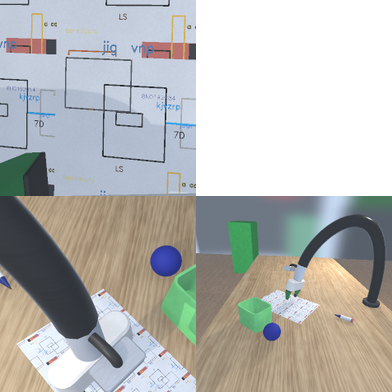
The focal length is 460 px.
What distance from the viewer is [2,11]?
192 millimetres

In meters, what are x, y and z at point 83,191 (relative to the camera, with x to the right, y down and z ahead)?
(-0.005, 0.036, 0.184)

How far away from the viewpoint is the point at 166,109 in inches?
6.59

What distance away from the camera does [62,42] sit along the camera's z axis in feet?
0.598

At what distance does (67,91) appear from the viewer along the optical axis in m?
0.183

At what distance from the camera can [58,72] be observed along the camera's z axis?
184 millimetres

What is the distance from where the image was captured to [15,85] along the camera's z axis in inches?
7.58

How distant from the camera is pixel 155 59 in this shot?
167mm

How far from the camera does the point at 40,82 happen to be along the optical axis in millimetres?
188

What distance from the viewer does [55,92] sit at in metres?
0.185
